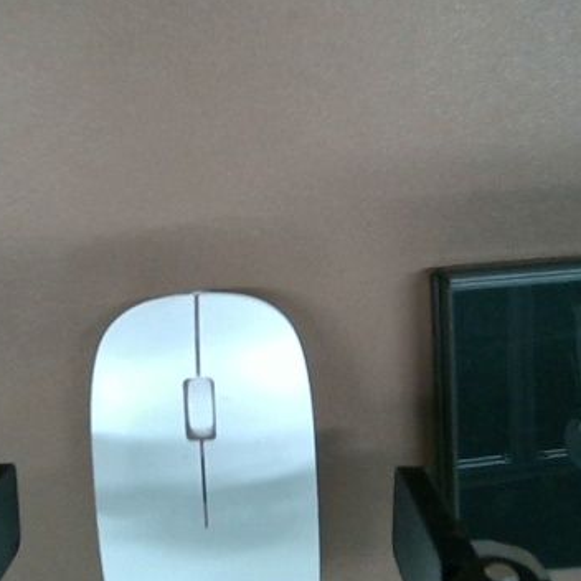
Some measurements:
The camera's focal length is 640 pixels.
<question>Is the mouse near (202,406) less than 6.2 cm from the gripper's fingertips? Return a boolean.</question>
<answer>True</answer>
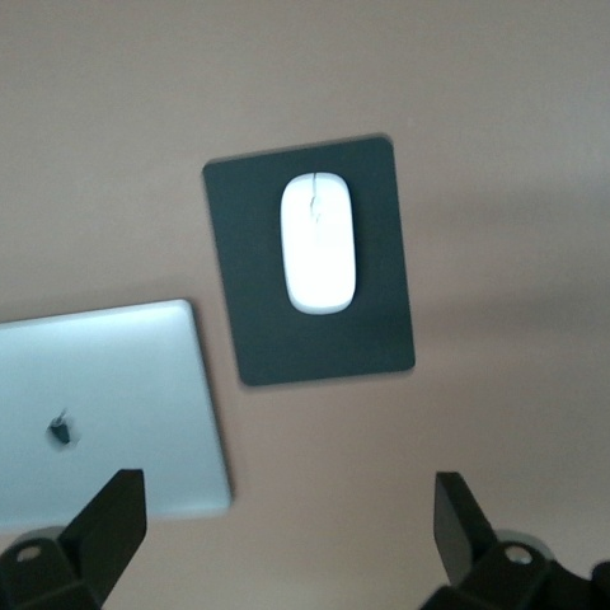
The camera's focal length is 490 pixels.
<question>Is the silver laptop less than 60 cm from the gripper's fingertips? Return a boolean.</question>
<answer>True</answer>
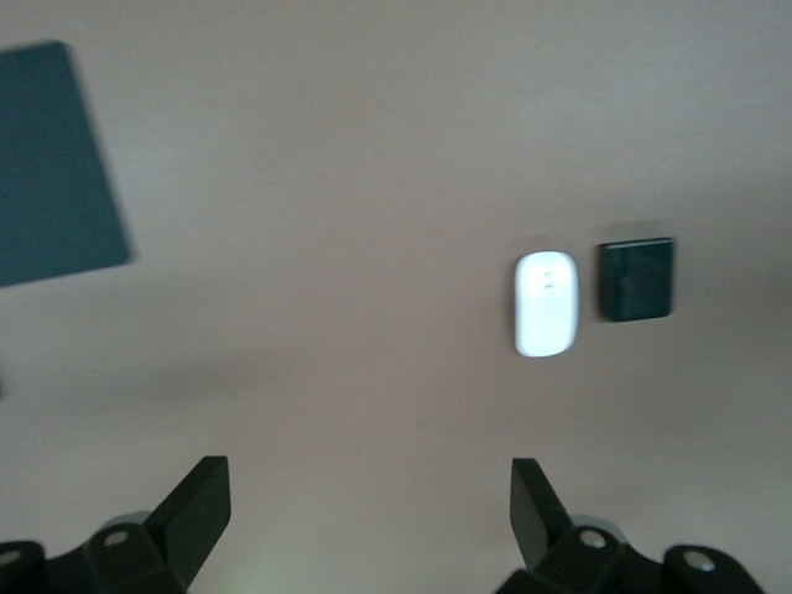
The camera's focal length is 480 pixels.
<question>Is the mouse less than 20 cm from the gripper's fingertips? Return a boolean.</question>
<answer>False</answer>
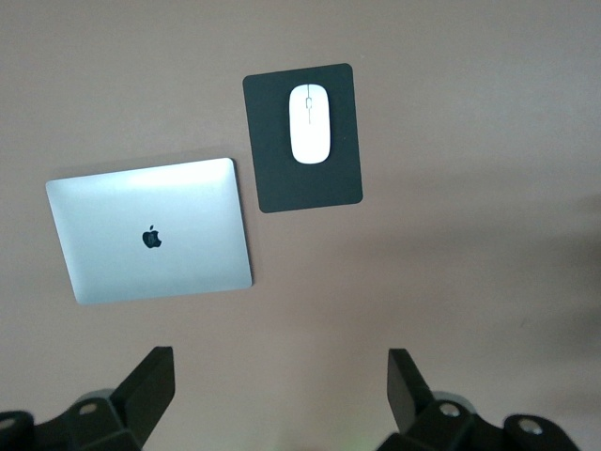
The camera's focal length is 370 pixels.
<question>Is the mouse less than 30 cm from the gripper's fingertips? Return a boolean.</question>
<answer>False</answer>
